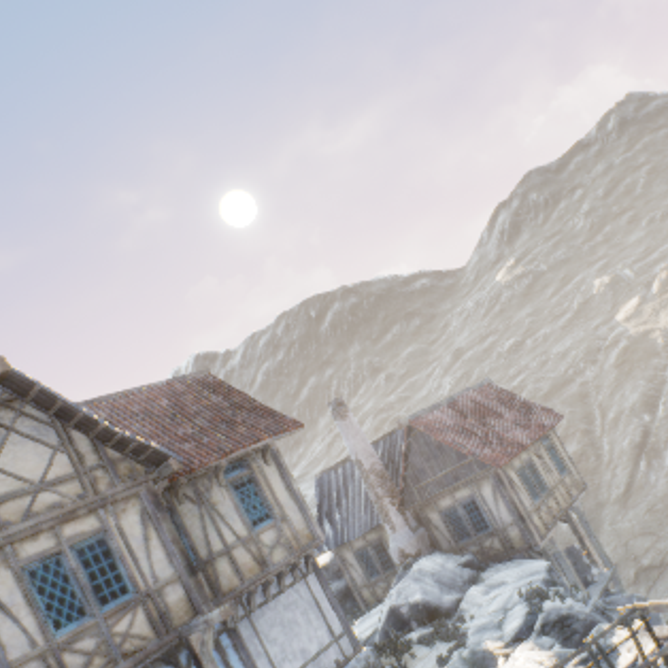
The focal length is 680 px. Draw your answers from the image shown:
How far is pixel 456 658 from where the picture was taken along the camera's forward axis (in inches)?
564

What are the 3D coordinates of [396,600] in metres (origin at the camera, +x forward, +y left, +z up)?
(20.80, -2.04, -8.40)

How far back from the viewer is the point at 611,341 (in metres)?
64.5

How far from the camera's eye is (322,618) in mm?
17436

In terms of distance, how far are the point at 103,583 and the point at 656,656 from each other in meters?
9.86

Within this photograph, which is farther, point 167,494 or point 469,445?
point 469,445

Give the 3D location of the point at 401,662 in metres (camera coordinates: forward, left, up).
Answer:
(18.34, -1.92, -9.15)

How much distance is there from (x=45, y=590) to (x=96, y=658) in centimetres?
148

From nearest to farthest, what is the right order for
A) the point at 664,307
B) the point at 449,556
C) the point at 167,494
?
the point at 167,494, the point at 449,556, the point at 664,307

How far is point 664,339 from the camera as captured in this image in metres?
58.1

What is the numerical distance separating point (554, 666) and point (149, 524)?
29.0 feet

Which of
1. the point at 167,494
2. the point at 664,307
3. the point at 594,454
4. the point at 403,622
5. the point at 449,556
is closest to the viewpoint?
the point at 167,494

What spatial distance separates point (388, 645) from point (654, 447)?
109 ft

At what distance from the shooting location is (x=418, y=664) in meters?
17.3

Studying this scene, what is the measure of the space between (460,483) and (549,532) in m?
3.77

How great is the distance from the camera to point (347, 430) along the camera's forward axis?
26055 millimetres

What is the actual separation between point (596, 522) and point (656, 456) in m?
6.27

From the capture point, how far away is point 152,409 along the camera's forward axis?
725 inches

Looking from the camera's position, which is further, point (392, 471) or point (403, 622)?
point (392, 471)

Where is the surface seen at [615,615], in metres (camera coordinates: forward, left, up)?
(15.37, -6.80, -6.81)

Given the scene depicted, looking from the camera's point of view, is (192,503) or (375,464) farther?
(375,464)

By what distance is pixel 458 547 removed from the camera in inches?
956

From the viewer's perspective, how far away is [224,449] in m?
17.1
